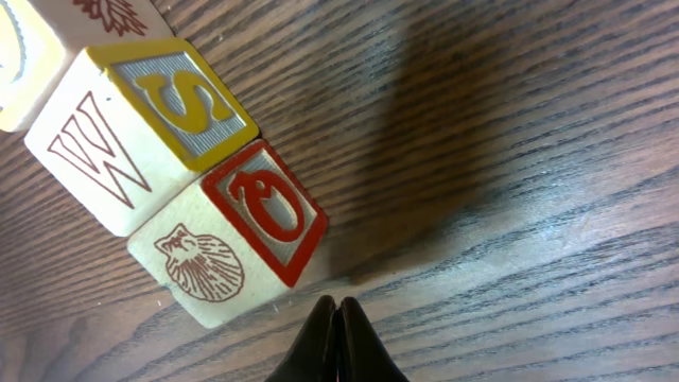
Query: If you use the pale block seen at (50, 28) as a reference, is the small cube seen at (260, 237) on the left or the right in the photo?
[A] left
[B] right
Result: [B]
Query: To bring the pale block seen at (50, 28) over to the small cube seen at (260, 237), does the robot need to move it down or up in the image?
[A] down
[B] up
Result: [A]
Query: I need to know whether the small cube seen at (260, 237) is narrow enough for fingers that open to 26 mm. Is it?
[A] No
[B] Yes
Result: [A]
